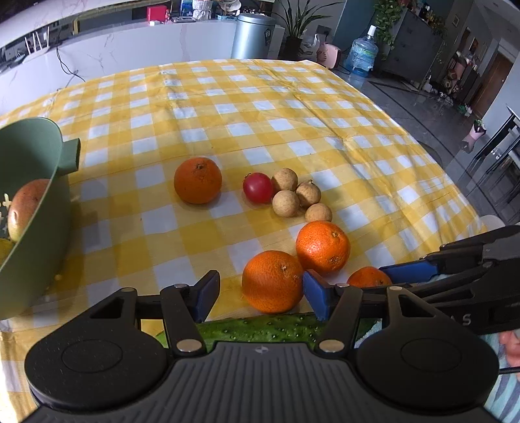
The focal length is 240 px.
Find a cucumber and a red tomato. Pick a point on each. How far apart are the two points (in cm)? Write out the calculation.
Cucumber: at (260, 327), depth ≈ 13.7 cm
Red tomato: at (257, 187), depth ≈ 22.6 cm
Difference across the image ≈ 9.4 cm
Depth difference = 22.6 - 13.7 = 8.9 cm
Straight-line distance = sqrt(difference across the image^2 + depth difference^2) = sqrt(9.4^2 + 8.9^2) = 12.9 cm
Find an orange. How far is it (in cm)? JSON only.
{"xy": [273, 281], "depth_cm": 15.4}
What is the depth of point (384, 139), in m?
0.380
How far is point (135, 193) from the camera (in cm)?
21.5
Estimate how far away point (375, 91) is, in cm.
183.4
